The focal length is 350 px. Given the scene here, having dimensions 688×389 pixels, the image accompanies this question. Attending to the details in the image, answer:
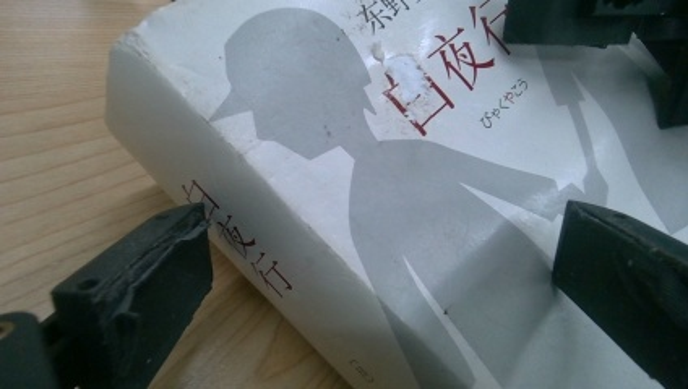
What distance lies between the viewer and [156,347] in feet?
0.222

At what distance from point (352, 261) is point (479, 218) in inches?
1.38

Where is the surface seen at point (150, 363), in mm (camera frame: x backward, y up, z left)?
(-66, -32, 37)

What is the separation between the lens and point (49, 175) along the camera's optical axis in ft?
0.396

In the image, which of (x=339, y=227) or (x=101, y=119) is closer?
(x=339, y=227)

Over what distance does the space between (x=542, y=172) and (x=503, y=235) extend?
0.98 inches

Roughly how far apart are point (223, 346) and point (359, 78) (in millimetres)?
90

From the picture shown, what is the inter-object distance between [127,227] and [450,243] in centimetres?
10.7

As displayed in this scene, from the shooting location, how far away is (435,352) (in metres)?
0.088

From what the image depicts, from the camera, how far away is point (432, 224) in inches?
3.32

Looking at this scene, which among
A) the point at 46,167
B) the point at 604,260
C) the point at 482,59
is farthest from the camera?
the point at 46,167

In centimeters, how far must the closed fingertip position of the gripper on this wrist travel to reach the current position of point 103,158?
10.6

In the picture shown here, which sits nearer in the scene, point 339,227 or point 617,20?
point 339,227

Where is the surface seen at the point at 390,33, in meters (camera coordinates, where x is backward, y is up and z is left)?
(-0.096, 0.044, -0.013)

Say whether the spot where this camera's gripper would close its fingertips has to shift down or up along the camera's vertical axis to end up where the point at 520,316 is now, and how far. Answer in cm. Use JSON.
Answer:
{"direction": "down", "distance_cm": 2.2}

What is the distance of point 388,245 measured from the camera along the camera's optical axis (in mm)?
80

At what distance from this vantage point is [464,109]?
0.318 feet

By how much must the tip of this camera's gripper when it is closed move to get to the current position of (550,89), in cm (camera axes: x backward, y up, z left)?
(-0.1, 4.2, -5.8)

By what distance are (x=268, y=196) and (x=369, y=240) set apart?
25 millimetres

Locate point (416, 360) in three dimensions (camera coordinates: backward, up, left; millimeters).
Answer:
(-90, -43, -18)

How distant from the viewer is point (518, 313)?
85 millimetres

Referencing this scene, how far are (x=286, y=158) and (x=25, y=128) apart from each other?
0.116 metres

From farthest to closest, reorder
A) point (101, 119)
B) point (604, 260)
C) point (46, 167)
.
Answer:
point (101, 119), point (46, 167), point (604, 260)

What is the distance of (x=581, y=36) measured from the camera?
4.39 inches

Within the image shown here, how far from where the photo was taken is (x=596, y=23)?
0.111m

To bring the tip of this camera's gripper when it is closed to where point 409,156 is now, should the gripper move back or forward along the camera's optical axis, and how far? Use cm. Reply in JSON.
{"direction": "back", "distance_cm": 2.5}

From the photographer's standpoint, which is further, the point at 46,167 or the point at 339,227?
the point at 46,167
